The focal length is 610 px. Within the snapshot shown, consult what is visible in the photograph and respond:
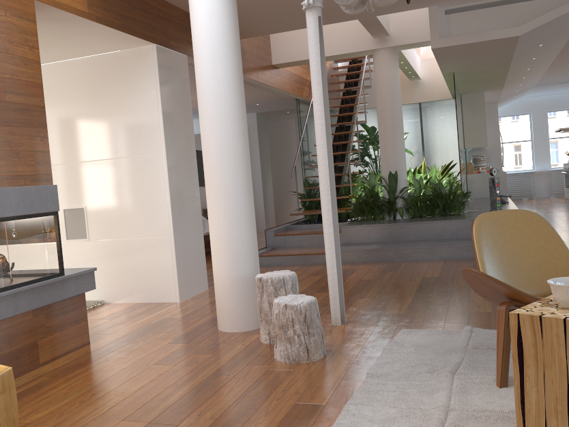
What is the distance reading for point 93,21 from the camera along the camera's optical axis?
4364 mm

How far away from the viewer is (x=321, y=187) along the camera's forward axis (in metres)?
4.04

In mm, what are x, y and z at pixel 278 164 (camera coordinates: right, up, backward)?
(-127, 1068, -13058)

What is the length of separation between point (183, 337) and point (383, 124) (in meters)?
4.72

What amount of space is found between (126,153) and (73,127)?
2.01 ft

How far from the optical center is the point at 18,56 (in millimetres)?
3609

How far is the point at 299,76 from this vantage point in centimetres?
951

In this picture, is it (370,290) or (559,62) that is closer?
(370,290)

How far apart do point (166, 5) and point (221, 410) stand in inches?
156

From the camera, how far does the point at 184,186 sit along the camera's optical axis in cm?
557

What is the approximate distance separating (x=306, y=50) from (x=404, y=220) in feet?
8.57

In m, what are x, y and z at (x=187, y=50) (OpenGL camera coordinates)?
(-0.93, 1.56, -5.79)

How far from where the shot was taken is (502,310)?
2786mm

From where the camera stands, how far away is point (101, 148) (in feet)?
18.0

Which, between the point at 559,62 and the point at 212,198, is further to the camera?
the point at 559,62

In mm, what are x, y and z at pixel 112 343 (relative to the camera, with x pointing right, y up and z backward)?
(-1168, -881, -4073)

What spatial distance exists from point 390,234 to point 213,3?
4103mm

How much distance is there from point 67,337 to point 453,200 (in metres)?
5.23

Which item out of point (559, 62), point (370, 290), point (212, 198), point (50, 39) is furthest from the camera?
point (559, 62)

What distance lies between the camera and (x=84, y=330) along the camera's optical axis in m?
4.04

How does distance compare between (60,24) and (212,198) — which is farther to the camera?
(60,24)

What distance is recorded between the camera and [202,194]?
1213cm

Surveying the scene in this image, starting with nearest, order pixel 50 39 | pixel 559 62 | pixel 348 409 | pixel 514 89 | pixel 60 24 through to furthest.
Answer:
pixel 348 409 → pixel 60 24 → pixel 50 39 → pixel 559 62 → pixel 514 89
